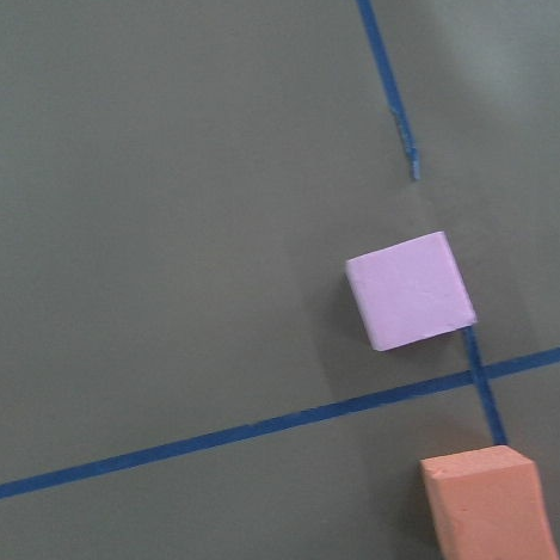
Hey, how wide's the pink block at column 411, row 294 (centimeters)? about 6.4 centimeters
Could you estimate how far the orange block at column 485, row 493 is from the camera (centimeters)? about 31.5 centimeters
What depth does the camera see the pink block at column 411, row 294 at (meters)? about 0.339 meters
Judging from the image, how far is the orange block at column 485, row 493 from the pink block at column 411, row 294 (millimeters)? about 121 millimeters
